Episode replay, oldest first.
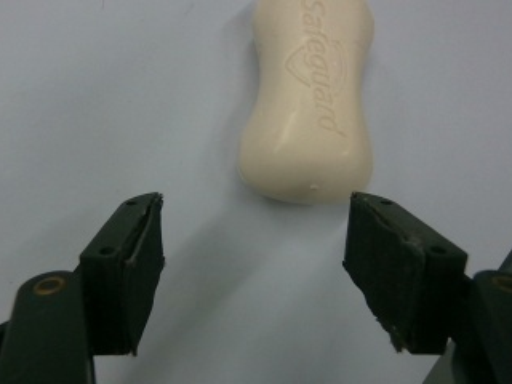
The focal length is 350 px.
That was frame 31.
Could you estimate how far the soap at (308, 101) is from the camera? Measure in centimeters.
12.4

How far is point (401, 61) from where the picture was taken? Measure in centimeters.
17.2

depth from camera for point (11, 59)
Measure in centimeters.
14.3

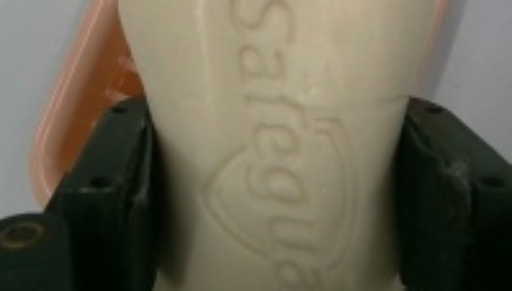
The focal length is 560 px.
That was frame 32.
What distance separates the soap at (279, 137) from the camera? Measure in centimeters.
7.5

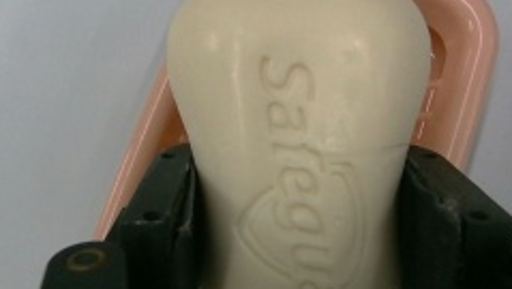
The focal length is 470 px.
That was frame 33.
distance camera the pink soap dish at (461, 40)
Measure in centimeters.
12.8

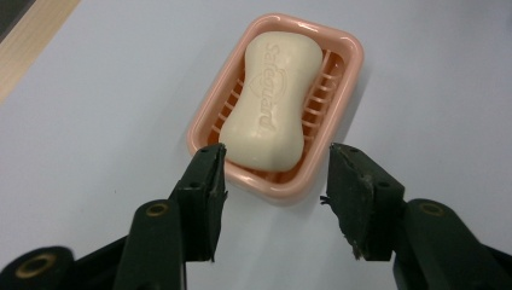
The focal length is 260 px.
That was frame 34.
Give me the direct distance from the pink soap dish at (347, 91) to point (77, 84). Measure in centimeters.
24.0

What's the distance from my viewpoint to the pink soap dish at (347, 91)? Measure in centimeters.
16.7

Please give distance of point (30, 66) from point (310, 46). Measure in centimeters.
27.6

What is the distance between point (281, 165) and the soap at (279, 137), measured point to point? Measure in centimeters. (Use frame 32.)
0.4

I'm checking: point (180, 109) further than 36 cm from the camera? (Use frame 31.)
no

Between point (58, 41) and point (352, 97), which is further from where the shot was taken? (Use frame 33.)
point (58, 41)

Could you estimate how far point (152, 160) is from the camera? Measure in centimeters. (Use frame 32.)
8.6

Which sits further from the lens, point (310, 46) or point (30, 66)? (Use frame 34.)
point (30, 66)

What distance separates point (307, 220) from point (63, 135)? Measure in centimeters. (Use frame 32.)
9.4

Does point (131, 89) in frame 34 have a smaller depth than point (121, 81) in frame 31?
no

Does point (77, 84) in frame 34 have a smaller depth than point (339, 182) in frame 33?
no

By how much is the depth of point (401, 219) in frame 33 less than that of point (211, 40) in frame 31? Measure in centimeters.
7.3

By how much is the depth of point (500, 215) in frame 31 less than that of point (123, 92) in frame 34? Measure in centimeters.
7.3

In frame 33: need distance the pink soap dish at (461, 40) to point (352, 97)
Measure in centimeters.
7.3

